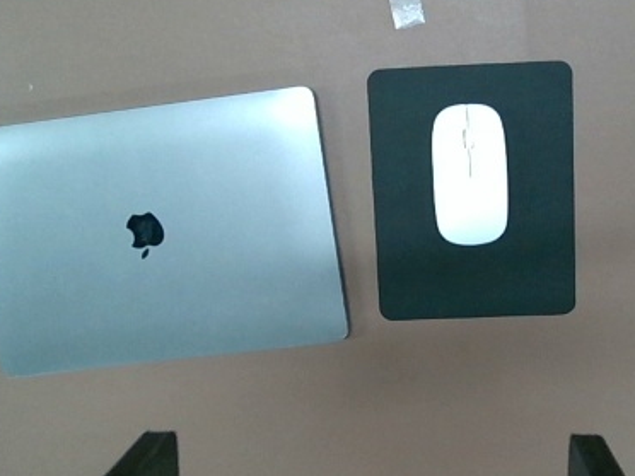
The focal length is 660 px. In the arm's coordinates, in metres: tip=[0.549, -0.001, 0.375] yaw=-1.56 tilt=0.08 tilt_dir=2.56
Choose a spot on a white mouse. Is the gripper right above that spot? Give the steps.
White mouse: pixel (466, 137)
Going straight down, the gripper lands at: (425, 204)
Error right in the image ≈ 0.033 m
Error up in the image ≈ 0.054 m
Image right, in the arm's axes = (cos(yaw), sin(yaw)) = (cos(-1.56), sin(-1.56)) = (0.011, -1.000)
Image up, in the arm's axes = (-sin(yaw), cos(yaw)) = (1.000, 0.011)
Move = error right * image right + error up * image up = 0.033 * (0.011, -1.000) + 0.054 * (1.000, 0.011) = (0.054, -0.032) m
Goal = tip + move = (0.549, -0.001) + (0.054, -0.032) = (0.603, -0.033) m
Length of the move = sqrt(0.054^2 + (-0.032)^2) = 0.063 m
Lined up (within 0.02 m)? 0.063 >= 0.02, so no
